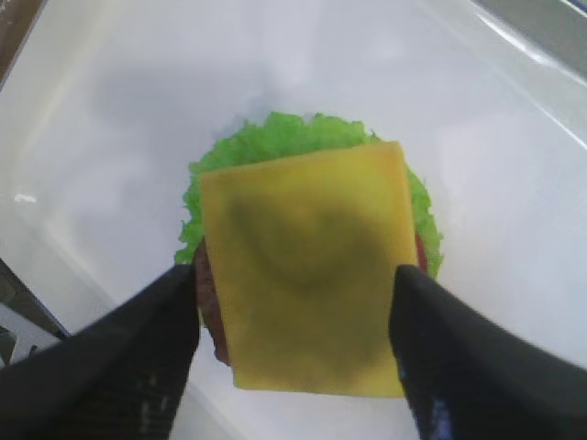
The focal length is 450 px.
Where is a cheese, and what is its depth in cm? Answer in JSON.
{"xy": [312, 266], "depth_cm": 16.9}
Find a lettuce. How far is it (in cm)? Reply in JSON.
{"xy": [302, 128], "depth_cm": 19.3}
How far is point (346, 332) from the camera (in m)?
0.167
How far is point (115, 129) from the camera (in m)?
0.245
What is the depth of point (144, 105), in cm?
23.8
